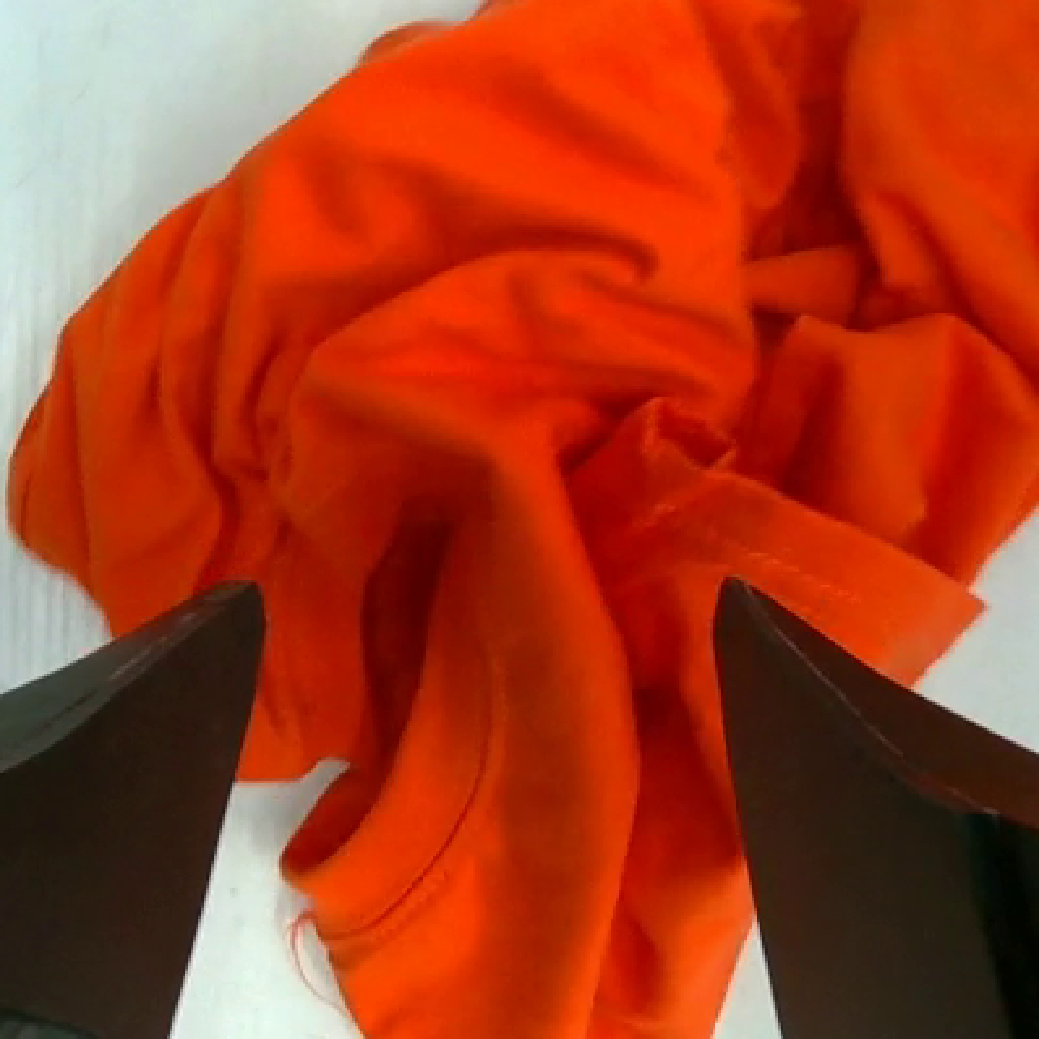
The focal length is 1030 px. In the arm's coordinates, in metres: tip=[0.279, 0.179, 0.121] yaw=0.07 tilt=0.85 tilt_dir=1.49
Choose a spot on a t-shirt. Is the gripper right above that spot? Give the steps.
T-shirt: at (554, 377)
Going straight down, the gripper lands at: (444, 559)
Gap right in the image ≈ 0.022 m
Gap up in the image ≈ 0.038 m
Image right, in the arm's axes = (cos(yaw), sin(yaw)) = (cos(0.07), sin(0.07)) = (0.998, 0.070)
Image up, in the arm's axes = (-sin(yaw), cos(yaw)) = (-0.070, 0.998)
Move = gap right × image right + gap up × image up = 0.022 × (0.998, 0.070) + 0.038 × (-0.070, 0.998) = (0.019, 0.039) m
Goal = tip + move = (0.279, 0.179) + (0.019, 0.039) = (0.298, 0.218) m
Distance to move = √(0.019² + 0.039²) = 0.043 m
Lined up (within 0.02 m)? 0.043 ≥ 0.02, so no
